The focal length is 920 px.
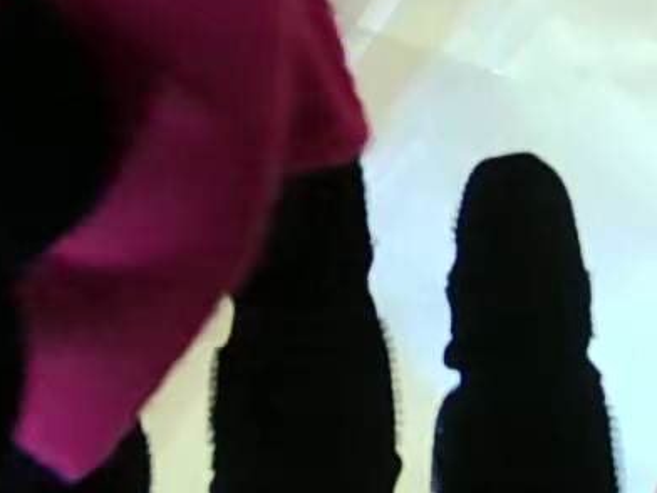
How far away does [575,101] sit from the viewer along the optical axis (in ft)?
1.787

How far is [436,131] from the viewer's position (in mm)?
568

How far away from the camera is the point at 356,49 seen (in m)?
0.594

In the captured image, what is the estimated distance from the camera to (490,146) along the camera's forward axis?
558mm

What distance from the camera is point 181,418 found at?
555 mm

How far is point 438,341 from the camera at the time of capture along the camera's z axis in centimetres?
54.3
